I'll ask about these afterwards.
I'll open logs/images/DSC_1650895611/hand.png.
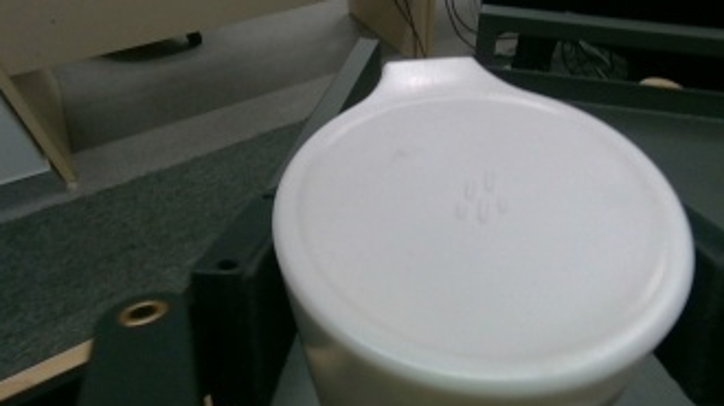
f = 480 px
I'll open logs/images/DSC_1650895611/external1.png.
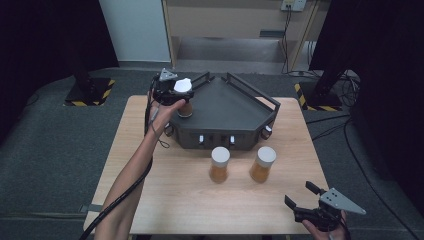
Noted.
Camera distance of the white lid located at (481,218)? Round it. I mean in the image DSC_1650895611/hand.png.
Depth: 8 cm.
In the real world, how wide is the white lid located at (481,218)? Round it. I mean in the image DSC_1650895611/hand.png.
Probably around 6 cm.
